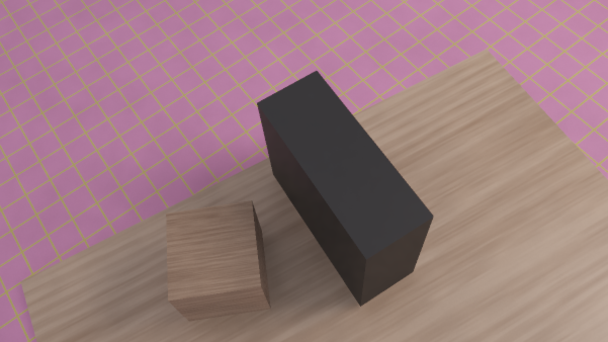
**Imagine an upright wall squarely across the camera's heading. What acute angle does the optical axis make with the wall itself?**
26°

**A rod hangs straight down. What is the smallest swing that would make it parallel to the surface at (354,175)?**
90°

